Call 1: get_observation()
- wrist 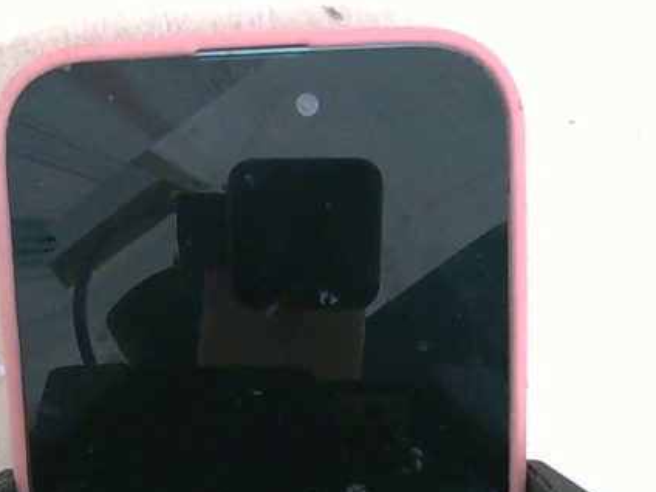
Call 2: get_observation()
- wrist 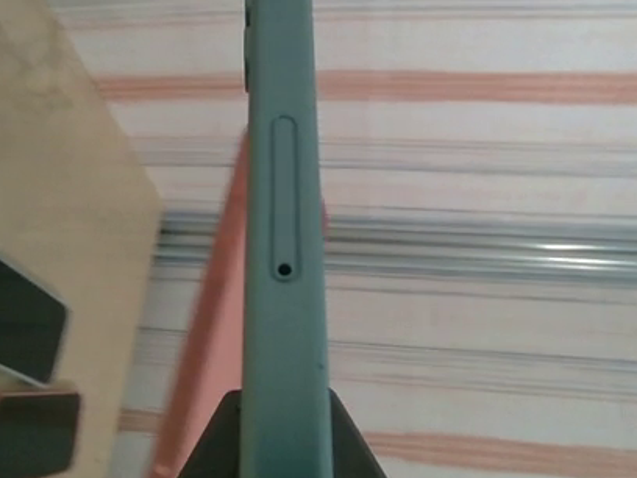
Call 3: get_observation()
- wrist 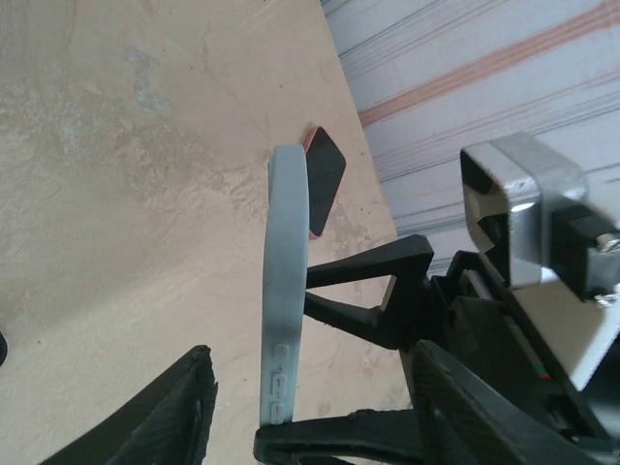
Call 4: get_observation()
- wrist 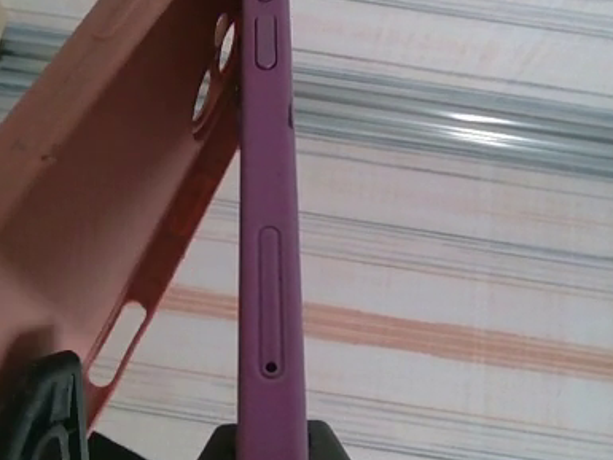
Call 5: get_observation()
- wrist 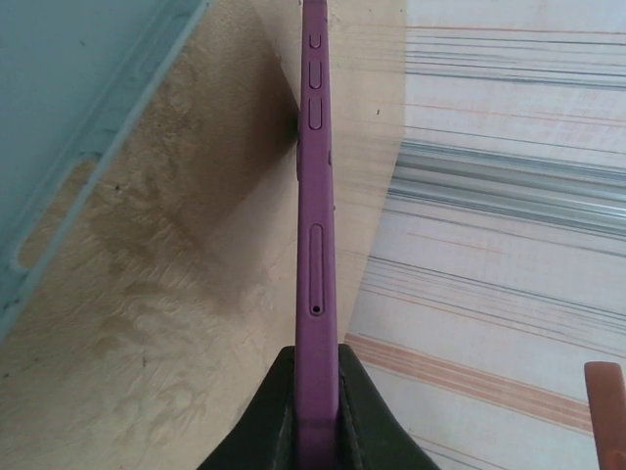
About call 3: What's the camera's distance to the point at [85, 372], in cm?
About 23.9 centimetres.
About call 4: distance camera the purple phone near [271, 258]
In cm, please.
The camera is 8.0 centimetres from the purple phone near [271, 258].
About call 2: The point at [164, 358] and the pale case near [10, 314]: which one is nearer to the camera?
The pale case near [10, 314], it seems.
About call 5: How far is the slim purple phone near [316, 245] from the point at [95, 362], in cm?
Roughly 6.1 centimetres in a straight line.
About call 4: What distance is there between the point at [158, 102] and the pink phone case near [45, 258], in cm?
My estimate is 3.7 centimetres.
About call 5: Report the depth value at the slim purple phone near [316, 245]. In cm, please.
About 8.2 centimetres.
